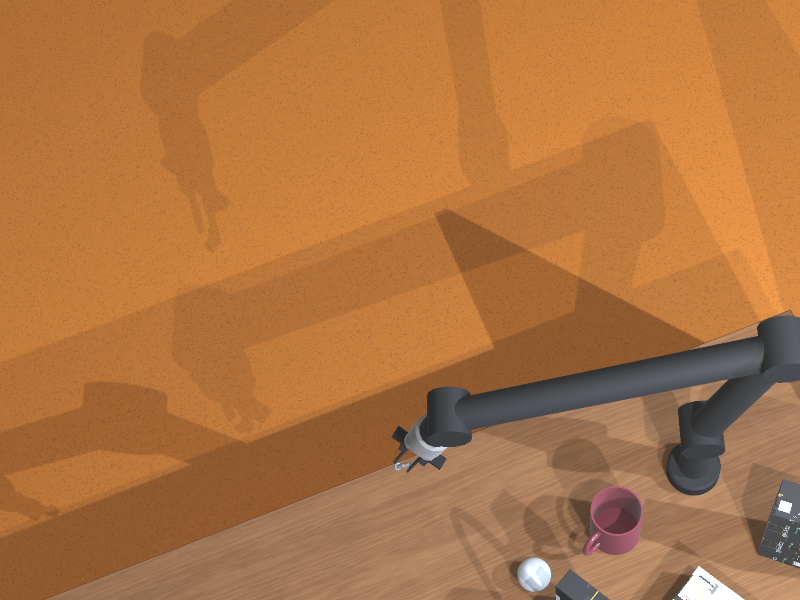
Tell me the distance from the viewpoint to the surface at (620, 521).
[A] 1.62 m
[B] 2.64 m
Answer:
[B] 2.64 m
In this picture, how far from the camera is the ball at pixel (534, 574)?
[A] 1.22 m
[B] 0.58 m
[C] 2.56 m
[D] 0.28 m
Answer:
[C] 2.56 m
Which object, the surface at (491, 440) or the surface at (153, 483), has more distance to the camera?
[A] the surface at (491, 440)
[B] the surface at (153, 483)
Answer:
[B] the surface at (153, 483)
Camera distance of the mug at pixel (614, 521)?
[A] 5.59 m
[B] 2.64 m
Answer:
[B] 2.64 m
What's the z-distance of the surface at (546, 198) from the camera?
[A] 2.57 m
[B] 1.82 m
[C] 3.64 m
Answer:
[C] 3.64 m
